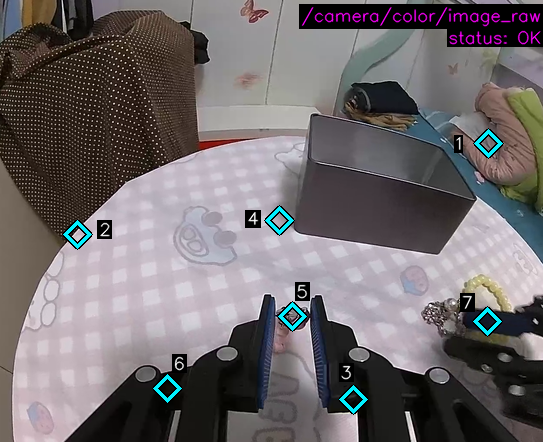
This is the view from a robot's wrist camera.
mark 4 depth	23 centimetres
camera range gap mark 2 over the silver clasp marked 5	7 centimetres
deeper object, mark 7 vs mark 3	Mark 7
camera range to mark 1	95 centimetres
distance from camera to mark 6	7 centimetres
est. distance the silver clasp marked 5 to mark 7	15 centimetres
